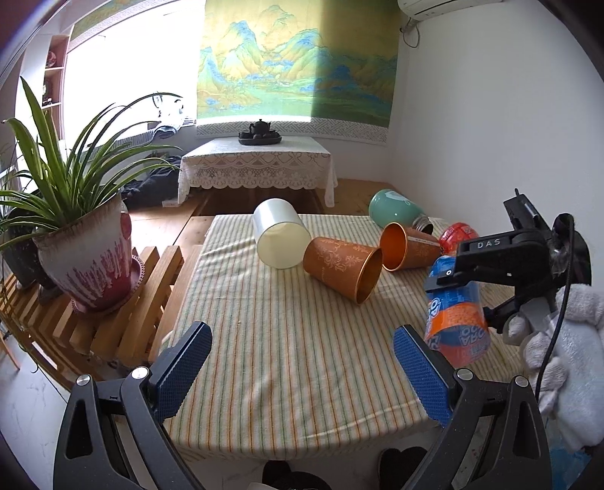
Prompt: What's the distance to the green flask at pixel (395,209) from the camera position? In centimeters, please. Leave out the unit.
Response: 39.5

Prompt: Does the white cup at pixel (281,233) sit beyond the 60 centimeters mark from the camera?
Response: no

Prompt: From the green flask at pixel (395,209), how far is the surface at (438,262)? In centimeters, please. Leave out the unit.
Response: 19.4

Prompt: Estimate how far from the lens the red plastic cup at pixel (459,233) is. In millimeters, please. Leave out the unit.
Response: 310

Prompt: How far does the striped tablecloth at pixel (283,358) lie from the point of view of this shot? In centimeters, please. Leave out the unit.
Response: 21.3

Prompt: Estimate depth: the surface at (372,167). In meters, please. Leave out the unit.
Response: 1.741

